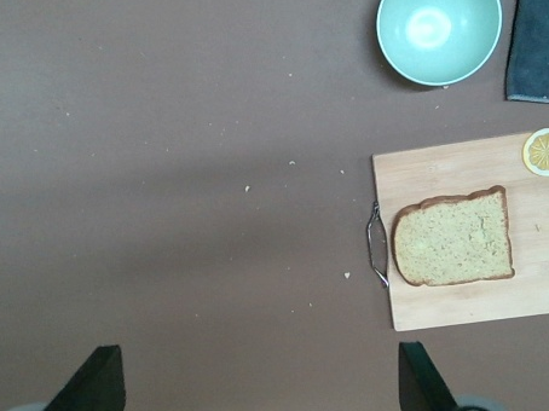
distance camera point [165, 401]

0.683 m

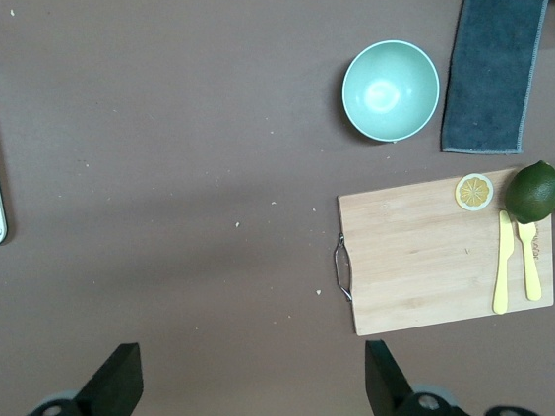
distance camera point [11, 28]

0.547 m

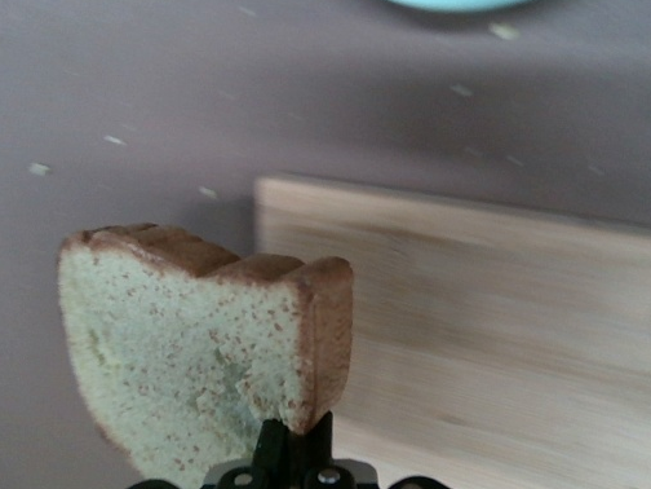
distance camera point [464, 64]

0.197 m

